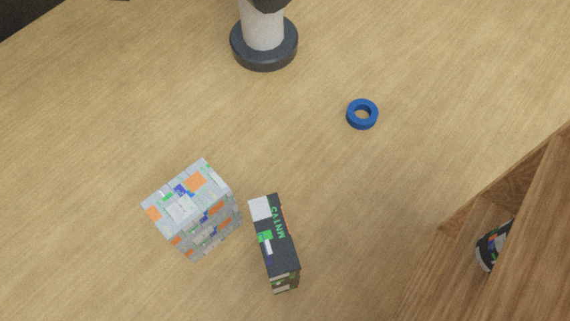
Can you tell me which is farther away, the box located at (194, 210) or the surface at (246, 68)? surface at (246, 68)
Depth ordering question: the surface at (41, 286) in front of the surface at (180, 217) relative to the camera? No.
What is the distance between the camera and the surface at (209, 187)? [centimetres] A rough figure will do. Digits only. 49
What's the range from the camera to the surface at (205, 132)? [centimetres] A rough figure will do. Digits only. 70
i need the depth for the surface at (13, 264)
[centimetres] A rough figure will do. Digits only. 60
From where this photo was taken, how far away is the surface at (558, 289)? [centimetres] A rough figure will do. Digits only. 28
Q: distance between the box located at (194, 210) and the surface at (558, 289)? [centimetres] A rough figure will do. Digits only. 38
